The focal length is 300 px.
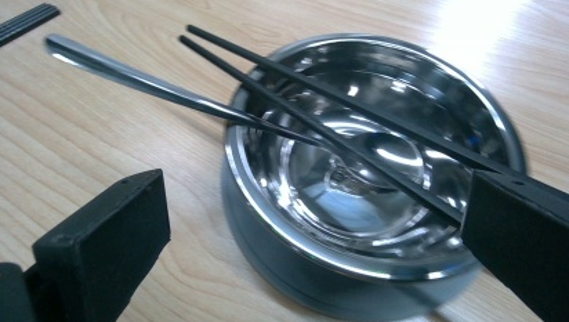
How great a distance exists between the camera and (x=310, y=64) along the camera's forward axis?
0.561 feet

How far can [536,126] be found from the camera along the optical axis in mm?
207

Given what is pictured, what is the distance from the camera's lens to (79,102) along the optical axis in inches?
8.12

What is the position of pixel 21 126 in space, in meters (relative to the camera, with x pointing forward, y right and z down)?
(0.195, -0.171, -0.022)

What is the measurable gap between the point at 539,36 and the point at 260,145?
0.281 metres

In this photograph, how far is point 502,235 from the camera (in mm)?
75

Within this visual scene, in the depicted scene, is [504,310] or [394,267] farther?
[504,310]

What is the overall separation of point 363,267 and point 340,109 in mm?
106

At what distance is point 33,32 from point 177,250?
230 mm

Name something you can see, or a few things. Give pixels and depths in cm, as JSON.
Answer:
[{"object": "slim steel spoon", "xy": [160, 89], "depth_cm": 11.9}]

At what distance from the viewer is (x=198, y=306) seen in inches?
5.61

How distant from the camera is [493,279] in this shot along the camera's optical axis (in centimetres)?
15.2

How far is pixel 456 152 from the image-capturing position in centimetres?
11.2

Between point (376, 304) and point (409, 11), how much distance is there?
10.11 inches

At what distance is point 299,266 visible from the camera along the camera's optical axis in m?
0.148

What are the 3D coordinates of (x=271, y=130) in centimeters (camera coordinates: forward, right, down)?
(14.6, -0.6, -1.5)

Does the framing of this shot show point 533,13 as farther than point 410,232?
Yes

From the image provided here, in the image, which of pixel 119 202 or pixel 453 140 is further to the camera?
pixel 453 140
